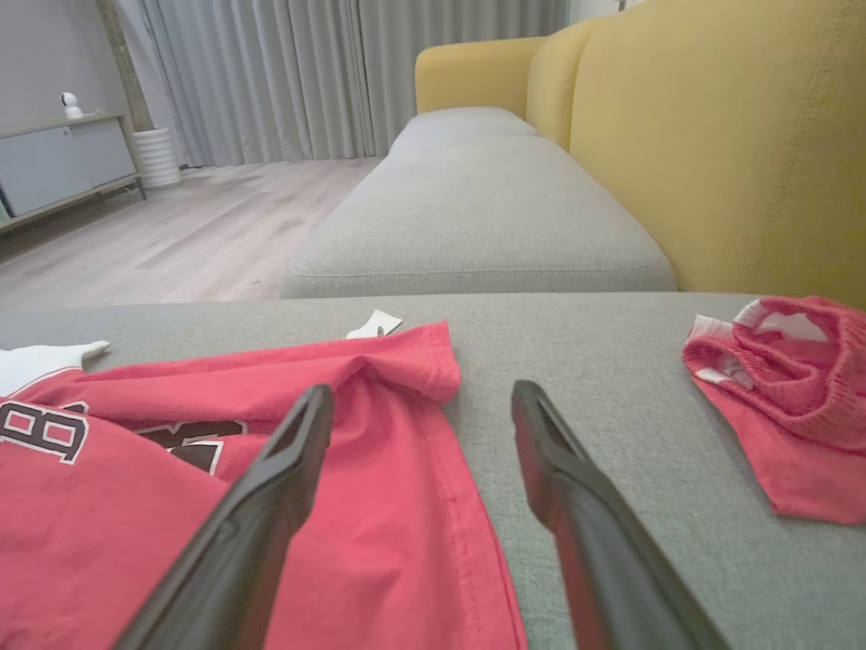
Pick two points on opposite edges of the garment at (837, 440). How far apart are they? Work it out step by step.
Actual size ≈ 9.9 cm
Opposite edges: (828, 520), (853, 310)
Size in the image = √((853 − 828)² + (520 − 310)²) = 211 px
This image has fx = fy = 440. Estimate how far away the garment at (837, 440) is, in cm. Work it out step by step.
Depth = focal length × actual size / size in the image = 440 × 9.9 / 211 = 20.6 cm
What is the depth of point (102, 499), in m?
0.20
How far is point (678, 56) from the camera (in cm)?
64.1
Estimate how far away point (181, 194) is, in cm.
276.6
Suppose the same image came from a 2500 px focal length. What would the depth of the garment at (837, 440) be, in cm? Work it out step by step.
Depth = focal length × actual size / size in the image = 2500 × 9.9 / 211 = 117.3 cm
